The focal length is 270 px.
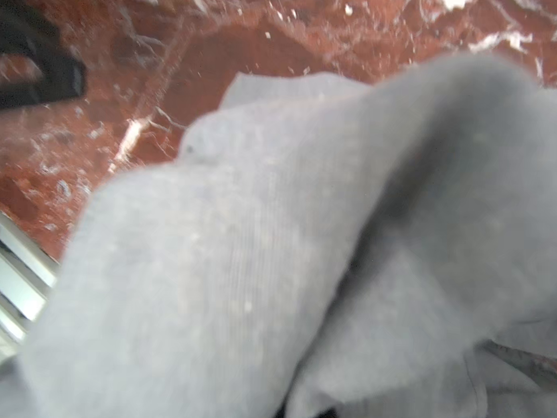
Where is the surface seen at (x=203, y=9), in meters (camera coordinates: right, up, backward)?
(-0.061, 0.154, -0.237)

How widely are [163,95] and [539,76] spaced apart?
28.3 centimetres

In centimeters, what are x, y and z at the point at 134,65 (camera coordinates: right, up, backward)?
(-12.0, 11.2, -24.3)

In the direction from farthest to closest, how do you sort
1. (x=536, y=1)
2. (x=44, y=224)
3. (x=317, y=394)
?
(x=44, y=224)
(x=536, y=1)
(x=317, y=394)

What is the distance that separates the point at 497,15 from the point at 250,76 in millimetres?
187

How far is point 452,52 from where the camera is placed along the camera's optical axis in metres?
0.196

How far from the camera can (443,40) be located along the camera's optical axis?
19.8 centimetres

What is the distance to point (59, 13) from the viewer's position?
263mm

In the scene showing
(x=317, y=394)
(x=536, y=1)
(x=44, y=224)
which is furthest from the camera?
(x=44, y=224)

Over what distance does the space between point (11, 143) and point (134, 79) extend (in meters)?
0.124

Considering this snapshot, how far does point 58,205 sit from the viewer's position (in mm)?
240

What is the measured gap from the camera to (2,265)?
0.793 feet

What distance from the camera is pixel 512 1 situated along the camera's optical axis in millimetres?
193

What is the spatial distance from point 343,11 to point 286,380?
0.242 m

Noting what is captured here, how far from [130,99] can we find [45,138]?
0.082m

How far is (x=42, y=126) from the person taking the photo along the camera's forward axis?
0.253 m

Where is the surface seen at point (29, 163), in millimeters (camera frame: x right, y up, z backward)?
(-213, 36, -250)

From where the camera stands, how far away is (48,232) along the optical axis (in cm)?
23.9

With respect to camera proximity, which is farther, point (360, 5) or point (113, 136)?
point (113, 136)

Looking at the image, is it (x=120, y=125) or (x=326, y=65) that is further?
(x=120, y=125)

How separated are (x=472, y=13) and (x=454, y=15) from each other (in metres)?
0.013

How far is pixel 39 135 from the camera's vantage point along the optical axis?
252mm

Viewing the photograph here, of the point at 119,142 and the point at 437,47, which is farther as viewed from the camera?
the point at 119,142
